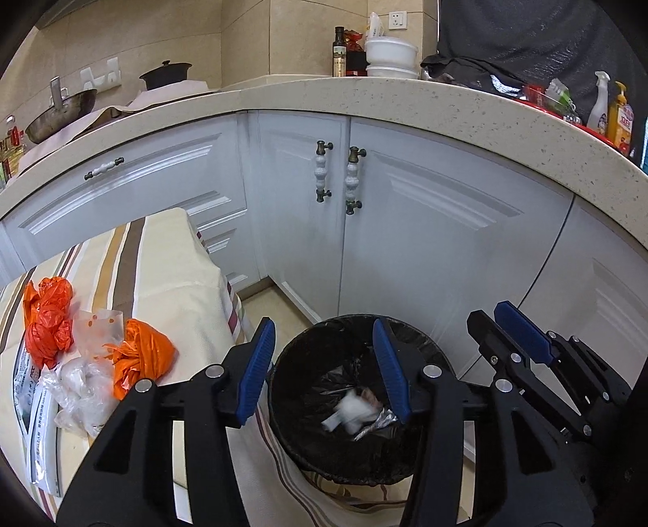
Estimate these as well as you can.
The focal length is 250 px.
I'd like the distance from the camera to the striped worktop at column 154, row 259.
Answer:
Around 24.1 cm.
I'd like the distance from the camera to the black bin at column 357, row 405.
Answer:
Around 35.7 cm.
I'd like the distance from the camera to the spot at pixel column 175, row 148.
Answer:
Around 51.5 cm.
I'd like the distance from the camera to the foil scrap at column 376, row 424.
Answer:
Around 32.7 cm.
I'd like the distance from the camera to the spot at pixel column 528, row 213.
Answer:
Around 20.7 cm.
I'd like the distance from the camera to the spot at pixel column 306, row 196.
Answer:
Around 53.1 cm.
